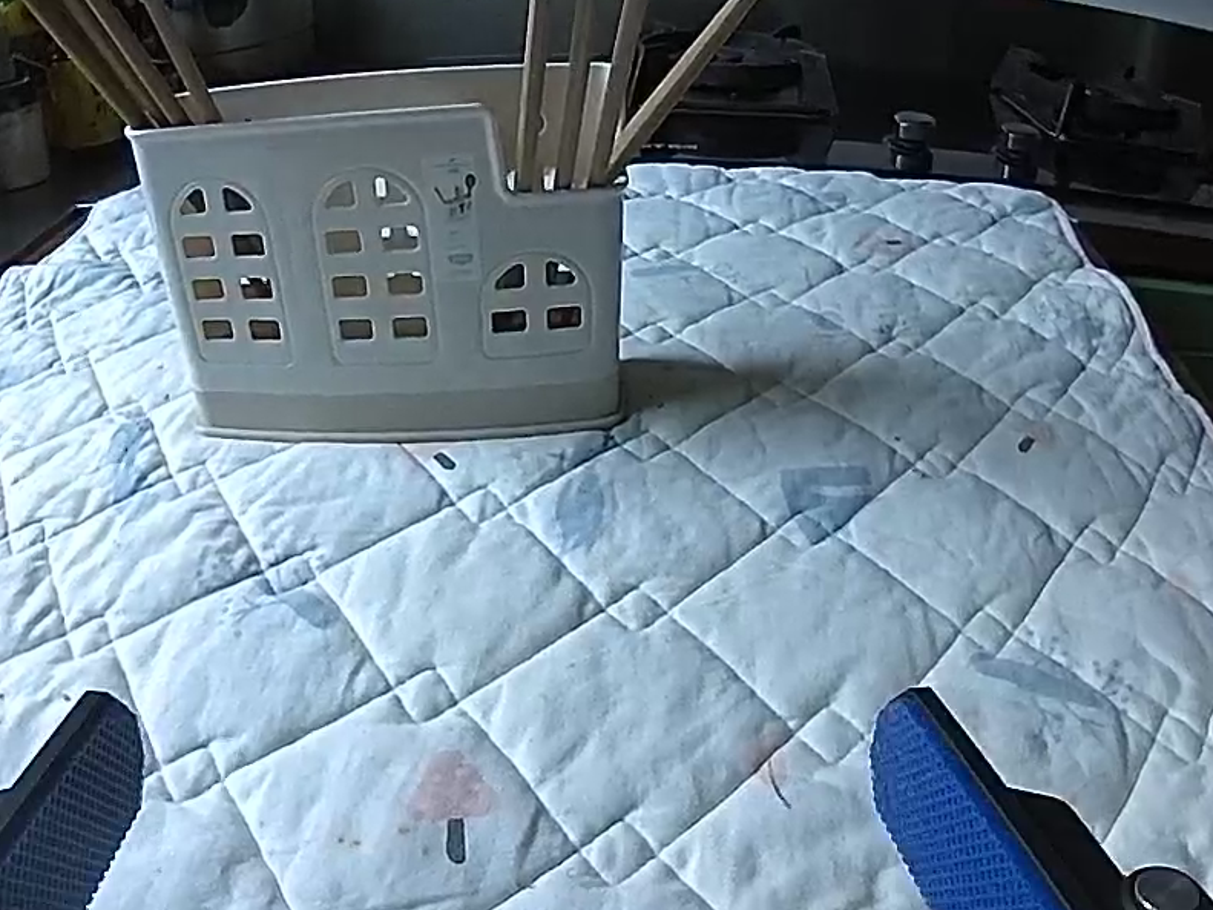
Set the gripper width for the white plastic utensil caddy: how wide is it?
18.7 cm
